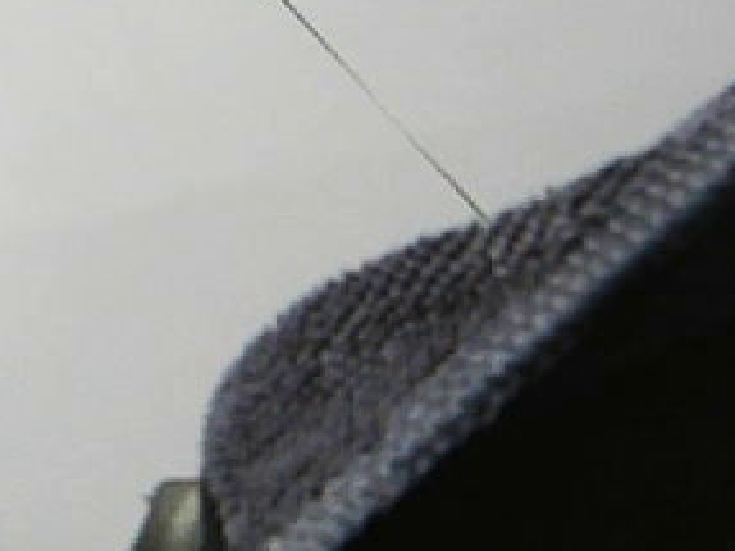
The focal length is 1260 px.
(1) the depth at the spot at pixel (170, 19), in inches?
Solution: The depth of the spot at pixel (170, 19) is 35.6 inches.
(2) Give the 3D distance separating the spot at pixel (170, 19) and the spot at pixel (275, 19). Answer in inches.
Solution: In the real scene, the spot at pixel (170, 19) and the spot at pixel (275, 19) are separated by 3.0 inches, point to point.
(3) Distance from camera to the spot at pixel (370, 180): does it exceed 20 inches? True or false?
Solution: True
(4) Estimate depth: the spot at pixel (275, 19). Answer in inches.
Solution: The distance between the camera and the spot at pixel (275, 19) comes out to 35.9 inches.
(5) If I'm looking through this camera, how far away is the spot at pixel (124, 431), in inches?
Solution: The spot at pixel (124, 431) lies at roughly 31.6 inches from the camera.
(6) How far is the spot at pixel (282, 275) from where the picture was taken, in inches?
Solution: In camera coordinates, the spot at pixel (282, 275) has a depth of 33.4 inches.
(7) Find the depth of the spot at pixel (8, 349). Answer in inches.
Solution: The spot at pixel (8, 349) is at a depth of 32.0 inches.
